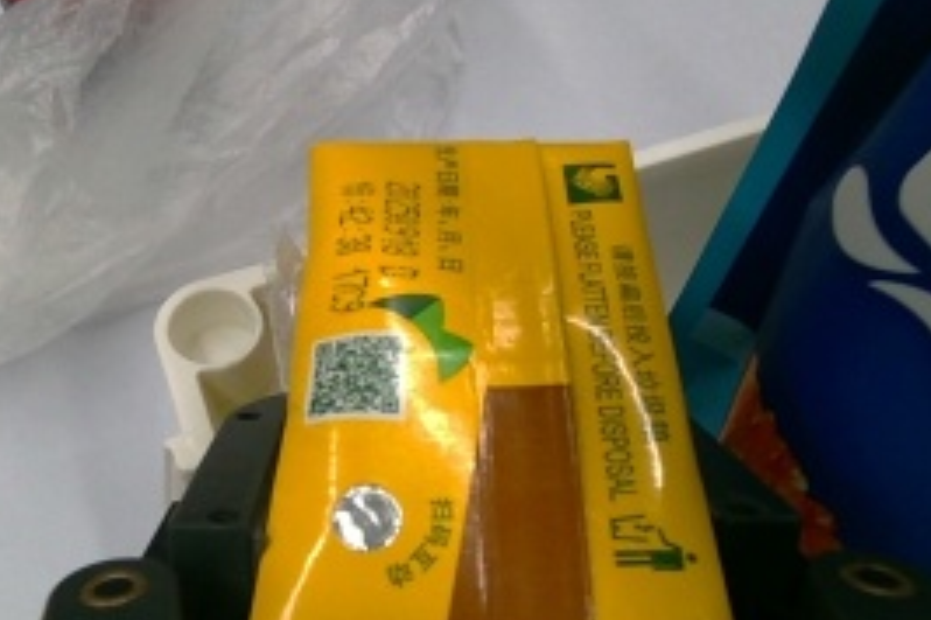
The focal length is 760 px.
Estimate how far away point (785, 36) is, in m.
0.295
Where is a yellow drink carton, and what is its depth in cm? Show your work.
Pixel: (495, 604)
Edges: (281, 465), (694, 465)
Size in pixels = 694 − 281 = 413 px
True size ≈ 3.8 cm
Distance from the camera = focal length × true size ÷ size in pixels = 760 × 3.8 ÷ 413 = 7.0 cm
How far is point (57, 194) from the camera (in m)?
0.184
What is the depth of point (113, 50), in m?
0.159
